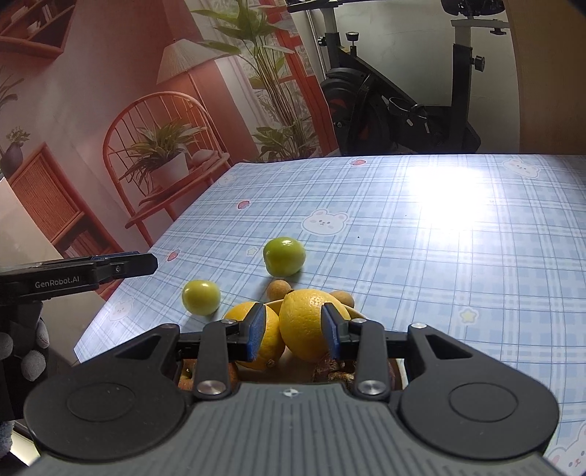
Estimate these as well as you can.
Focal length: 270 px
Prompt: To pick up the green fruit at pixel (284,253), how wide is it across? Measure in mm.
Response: roughly 47mm

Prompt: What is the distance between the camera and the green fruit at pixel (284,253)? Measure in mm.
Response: roughly 304mm

